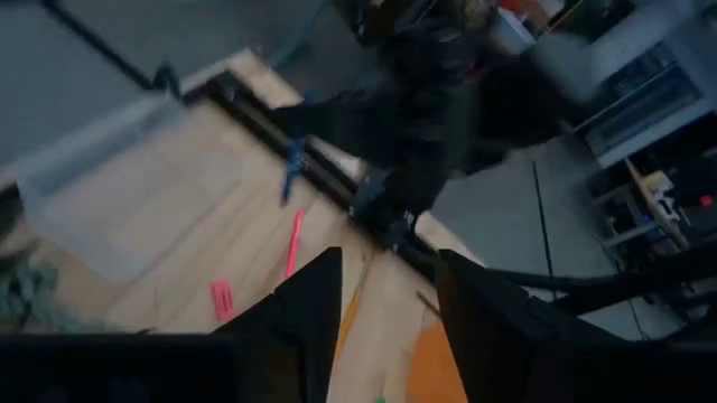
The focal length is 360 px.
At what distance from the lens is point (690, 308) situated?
4.22m

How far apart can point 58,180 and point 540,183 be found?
4.71 m

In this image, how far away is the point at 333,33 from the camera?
303.1cm

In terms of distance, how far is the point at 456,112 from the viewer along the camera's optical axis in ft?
0.84

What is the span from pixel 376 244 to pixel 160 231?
0.37 meters

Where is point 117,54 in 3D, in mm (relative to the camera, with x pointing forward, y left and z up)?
(1639, 1114, 688)

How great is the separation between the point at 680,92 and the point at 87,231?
6.60 m

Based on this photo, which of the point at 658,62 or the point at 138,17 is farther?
the point at 658,62

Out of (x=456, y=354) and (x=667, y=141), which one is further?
(x=667, y=141)

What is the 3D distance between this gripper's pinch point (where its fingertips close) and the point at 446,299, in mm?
20

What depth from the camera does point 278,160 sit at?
2.062ft

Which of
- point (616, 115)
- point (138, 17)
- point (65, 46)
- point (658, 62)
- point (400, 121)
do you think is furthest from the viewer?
point (616, 115)

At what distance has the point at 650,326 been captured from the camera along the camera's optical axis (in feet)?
13.06

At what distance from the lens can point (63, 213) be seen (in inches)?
14.86

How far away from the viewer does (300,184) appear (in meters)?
0.63

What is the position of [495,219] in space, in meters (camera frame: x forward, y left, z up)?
(3.149, -1.172, -0.132)

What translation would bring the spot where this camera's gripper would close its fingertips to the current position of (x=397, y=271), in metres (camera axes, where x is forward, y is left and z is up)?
(0.562, -0.057, -0.104)

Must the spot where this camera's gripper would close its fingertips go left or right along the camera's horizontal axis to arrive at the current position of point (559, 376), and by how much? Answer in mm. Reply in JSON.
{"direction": "right", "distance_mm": 18}

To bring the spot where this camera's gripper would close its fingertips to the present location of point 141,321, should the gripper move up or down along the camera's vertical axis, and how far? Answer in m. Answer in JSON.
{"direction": "down", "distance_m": 0.103}

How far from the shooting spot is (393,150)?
0.864 ft

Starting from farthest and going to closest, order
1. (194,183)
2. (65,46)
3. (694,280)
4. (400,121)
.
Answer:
1. (65,46)
2. (694,280)
3. (194,183)
4. (400,121)

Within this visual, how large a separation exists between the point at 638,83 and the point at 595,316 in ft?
12.12

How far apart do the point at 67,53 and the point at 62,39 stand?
3.04 inches

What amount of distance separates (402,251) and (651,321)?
4.82 m

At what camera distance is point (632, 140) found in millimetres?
5223

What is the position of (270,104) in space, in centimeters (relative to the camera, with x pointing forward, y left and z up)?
(69.1, 17.2, 19.1)
